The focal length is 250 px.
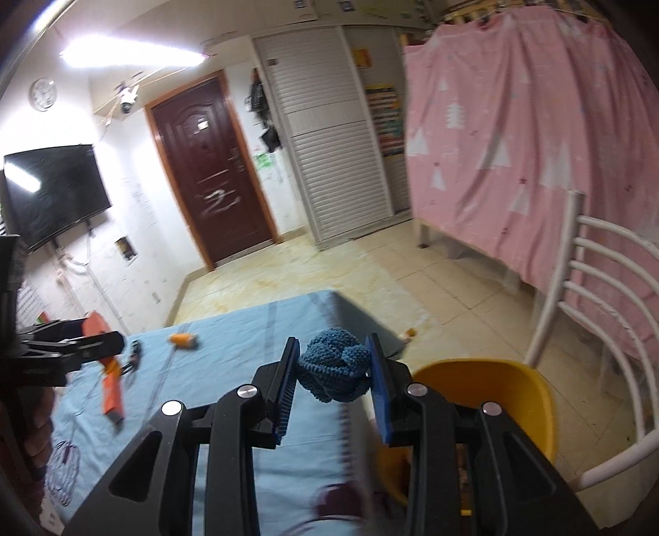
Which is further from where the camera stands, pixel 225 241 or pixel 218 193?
pixel 225 241

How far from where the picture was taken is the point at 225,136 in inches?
81.80

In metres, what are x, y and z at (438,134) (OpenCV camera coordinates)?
(0.629, -0.868, 1.215)

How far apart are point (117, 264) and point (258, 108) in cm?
158.8

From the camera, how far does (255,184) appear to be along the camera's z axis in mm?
2370

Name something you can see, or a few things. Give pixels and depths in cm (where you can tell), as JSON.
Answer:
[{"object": "blue knitted ball", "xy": [332, 365], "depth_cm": 10.4}, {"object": "orange scrap", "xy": [183, 339], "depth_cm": 31.1}, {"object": "yellow bin", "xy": [511, 396], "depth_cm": 27.9}, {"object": "orange tube", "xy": [112, 390]}, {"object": "white chair", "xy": [597, 313]}]

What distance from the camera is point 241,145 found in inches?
84.16

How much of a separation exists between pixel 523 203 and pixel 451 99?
27.53 inches

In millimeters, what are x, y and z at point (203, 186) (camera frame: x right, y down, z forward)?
(-1330, -977, 2252)

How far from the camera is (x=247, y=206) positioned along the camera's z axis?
8.165 feet

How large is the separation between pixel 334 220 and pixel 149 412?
6.883ft

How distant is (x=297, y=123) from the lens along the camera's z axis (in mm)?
1697

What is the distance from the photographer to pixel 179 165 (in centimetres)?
205.2

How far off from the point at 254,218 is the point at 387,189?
140.6 centimetres

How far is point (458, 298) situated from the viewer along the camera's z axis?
131.2 centimetres

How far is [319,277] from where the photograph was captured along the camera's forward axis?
189.9 centimetres

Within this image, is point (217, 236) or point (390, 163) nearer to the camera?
point (390, 163)

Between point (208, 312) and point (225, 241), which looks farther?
point (225, 241)
